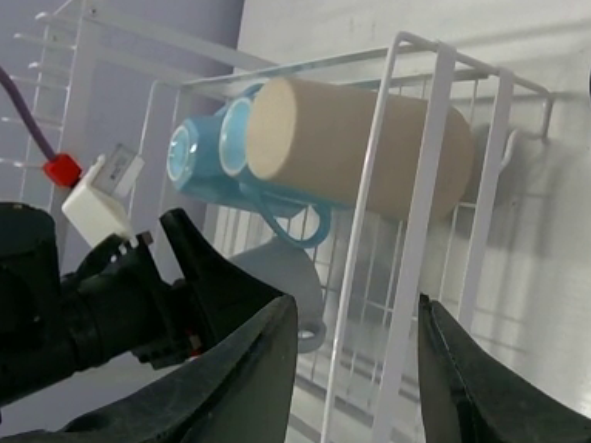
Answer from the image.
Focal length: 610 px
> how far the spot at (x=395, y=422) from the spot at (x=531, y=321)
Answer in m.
Approximately 0.159 metres.
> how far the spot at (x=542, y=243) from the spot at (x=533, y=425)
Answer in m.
Approximately 0.344 metres.
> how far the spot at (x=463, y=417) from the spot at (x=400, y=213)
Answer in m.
Approximately 0.326 metres.
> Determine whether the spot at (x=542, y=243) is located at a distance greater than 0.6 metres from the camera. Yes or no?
No
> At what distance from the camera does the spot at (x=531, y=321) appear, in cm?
I'd say 38.5 centimetres.
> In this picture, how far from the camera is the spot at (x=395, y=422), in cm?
Roughly 48.5 centimetres from the viewpoint.
